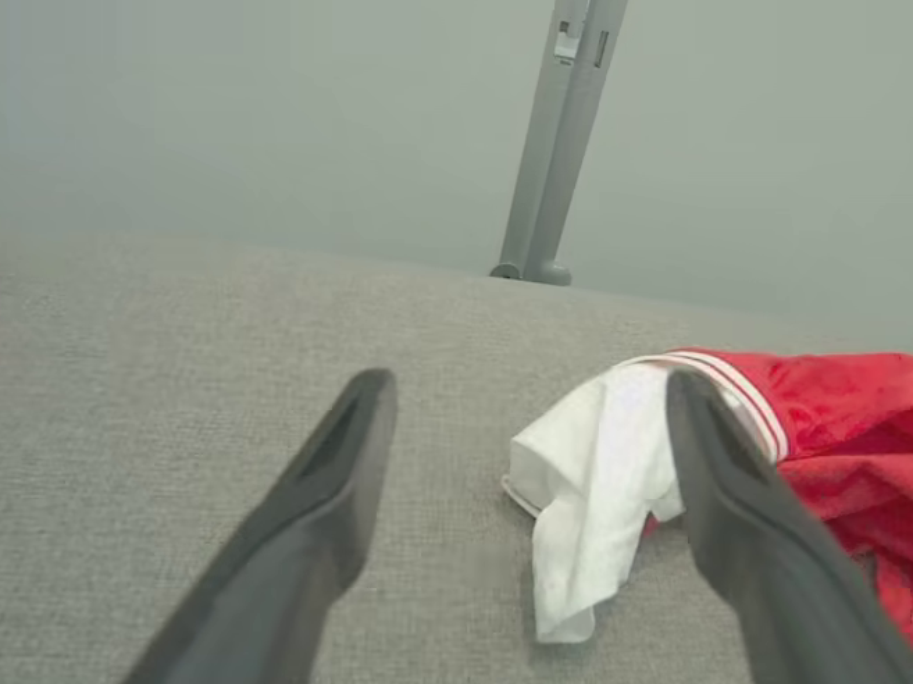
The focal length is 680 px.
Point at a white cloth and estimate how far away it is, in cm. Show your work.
Position in the image: (594, 471)
Opposite edges: (531, 425), (646, 520)
Apparent size = √((646 - 531)² + (520 - 425)²) = 149 px
True size ≈ 5.4 cm
Distance = focal length · true size / apparent size = 680 · 5.4 / 149 = 24.6 cm
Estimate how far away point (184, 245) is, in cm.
42.0
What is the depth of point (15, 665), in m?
0.190
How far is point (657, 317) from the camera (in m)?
0.465
